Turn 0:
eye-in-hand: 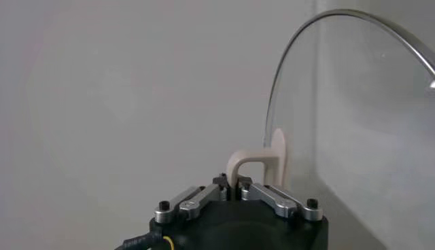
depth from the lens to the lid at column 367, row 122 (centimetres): 38
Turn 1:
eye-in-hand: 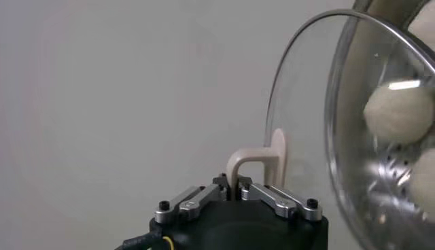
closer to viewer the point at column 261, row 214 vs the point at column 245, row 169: point at column 261, row 214
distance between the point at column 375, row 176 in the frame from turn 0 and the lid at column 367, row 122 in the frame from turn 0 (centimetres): 9
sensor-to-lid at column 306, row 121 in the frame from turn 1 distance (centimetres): 52
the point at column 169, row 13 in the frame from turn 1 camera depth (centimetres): 54
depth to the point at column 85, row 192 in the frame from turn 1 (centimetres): 56
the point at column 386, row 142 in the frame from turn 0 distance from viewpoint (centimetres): 34
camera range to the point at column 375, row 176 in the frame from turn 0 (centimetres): 37
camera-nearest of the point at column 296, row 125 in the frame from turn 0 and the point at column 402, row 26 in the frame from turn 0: point at column 402, row 26 in the frame from turn 0
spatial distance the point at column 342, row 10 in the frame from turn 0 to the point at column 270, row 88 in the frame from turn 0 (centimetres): 22
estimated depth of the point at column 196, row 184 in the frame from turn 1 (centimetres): 54
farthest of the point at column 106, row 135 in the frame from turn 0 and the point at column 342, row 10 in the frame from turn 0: point at column 106, row 135 in the frame from turn 0
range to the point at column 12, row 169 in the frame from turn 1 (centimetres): 57
